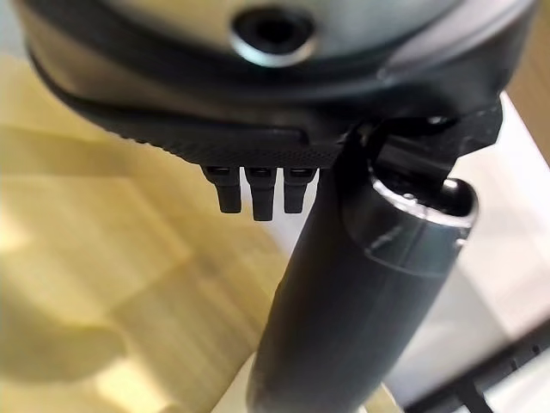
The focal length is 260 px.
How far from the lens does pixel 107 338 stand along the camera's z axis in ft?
0.478

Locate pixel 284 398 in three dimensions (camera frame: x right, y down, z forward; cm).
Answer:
(-0.1, 5.9, 8.6)

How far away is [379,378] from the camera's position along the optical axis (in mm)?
76

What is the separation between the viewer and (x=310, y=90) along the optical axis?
0.045 m

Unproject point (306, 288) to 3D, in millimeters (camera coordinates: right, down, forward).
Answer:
(5, 19, 72)

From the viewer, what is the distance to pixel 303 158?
0.068m

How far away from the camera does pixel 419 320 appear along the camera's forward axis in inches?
2.63

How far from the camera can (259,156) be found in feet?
0.219

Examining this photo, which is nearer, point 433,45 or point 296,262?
point 433,45

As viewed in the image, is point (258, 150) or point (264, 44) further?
point (258, 150)

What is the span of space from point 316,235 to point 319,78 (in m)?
0.038

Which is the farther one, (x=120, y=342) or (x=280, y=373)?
(x=120, y=342)

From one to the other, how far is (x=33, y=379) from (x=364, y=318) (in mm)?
140

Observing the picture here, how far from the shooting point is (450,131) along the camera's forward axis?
0.057m

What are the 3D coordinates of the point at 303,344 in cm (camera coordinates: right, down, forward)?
(0.5, 3.6, 7.5)

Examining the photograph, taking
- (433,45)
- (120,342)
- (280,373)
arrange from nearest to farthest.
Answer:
(433,45) < (280,373) < (120,342)

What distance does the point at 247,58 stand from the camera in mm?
42

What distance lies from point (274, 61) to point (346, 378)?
8.0 centimetres

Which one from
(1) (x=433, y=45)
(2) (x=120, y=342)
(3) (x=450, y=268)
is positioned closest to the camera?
(1) (x=433, y=45)

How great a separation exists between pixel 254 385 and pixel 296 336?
3.7 centimetres

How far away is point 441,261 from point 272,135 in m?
0.046

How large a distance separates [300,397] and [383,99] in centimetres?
8.7

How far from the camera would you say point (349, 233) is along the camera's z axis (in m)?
0.061
